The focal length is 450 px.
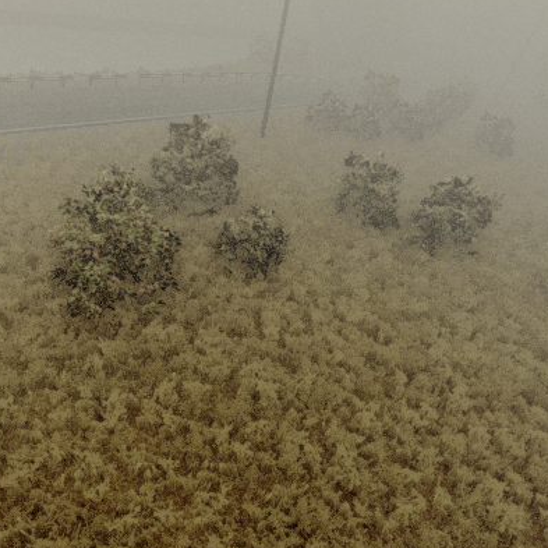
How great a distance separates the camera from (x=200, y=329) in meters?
11.7

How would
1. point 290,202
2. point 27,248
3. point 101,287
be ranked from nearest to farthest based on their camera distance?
1. point 101,287
2. point 27,248
3. point 290,202

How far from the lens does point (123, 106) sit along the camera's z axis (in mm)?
27201

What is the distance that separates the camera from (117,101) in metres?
28.0

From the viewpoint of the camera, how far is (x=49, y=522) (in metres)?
6.99

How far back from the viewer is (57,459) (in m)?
7.94

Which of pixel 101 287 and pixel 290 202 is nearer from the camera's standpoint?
pixel 101 287

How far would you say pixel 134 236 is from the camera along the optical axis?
10.6 meters

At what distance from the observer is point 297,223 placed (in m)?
18.1

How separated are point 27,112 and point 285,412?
22.3m

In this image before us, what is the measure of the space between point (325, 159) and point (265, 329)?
1605 cm

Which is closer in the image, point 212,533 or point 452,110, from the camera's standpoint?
point 212,533

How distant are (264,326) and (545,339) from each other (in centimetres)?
866

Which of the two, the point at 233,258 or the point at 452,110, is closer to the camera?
the point at 233,258

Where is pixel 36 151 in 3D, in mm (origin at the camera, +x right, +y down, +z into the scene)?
(-10502, -5436, 19222)

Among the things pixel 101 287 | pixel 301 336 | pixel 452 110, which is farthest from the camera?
pixel 452 110

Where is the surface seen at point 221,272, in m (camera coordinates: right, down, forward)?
(-1.76, -0.05, 14.59)

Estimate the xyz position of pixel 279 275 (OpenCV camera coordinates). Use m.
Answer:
(0.16, 0.04, 14.64)

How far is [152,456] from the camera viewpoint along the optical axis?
8.49 m
